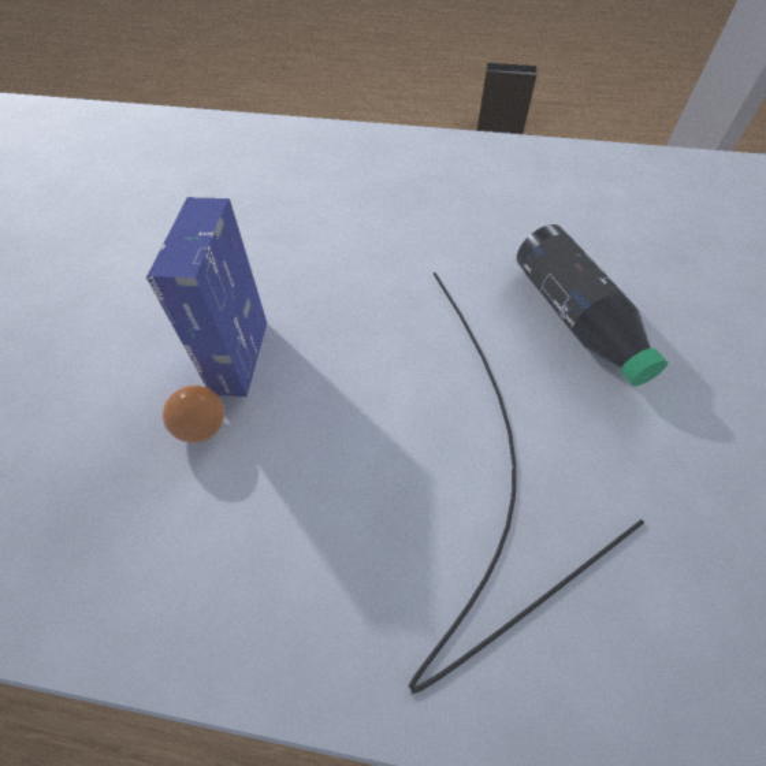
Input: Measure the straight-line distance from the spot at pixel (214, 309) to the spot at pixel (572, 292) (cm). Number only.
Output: 28.2
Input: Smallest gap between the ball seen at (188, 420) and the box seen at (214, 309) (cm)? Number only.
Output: 0.9
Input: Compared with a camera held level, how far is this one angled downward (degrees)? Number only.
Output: 55
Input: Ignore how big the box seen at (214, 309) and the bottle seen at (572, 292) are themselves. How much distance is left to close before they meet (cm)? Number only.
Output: 24.0
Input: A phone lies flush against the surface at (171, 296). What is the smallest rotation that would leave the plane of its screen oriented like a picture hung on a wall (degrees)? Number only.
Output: 0
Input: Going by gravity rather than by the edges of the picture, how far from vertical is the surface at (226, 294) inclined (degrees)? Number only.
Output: 0
